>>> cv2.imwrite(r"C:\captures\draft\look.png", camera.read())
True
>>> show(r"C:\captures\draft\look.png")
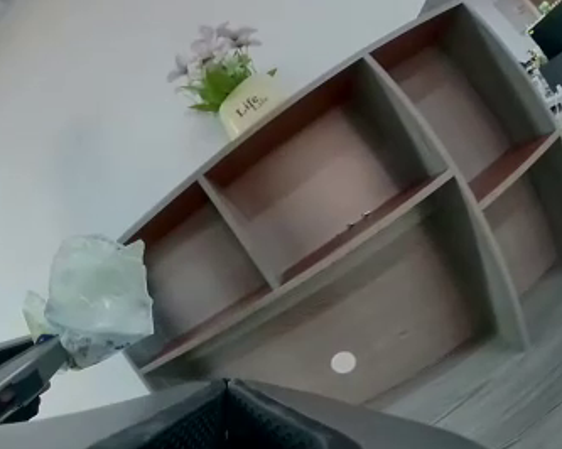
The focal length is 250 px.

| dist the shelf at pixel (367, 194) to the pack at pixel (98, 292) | 45.7 cm |
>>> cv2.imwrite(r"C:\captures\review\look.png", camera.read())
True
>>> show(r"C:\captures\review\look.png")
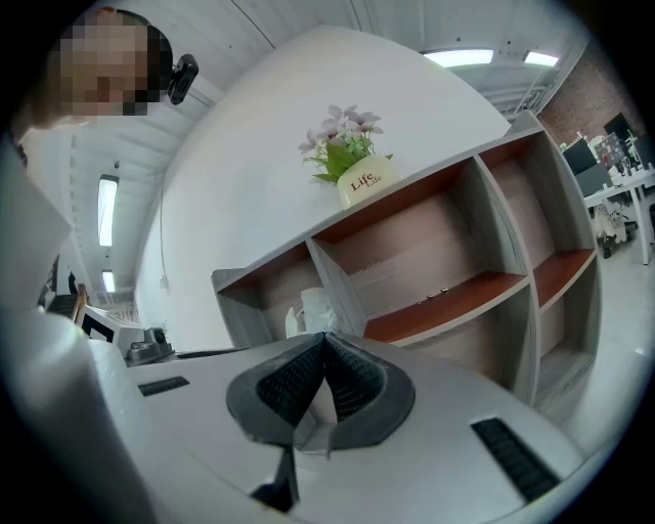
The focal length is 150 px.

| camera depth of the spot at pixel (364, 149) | 24.1 cm |
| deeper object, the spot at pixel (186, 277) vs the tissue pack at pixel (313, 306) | The spot at pixel (186, 277) |
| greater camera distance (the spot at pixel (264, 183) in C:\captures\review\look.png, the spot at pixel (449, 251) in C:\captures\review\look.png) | The spot at pixel (264, 183) in C:\captures\review\look.png |
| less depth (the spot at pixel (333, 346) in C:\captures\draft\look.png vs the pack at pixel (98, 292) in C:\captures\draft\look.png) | The pack at pixel (98, 292) in C:\captures\draft\look.png |
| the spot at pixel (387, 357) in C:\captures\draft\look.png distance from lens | 47.6 cm |
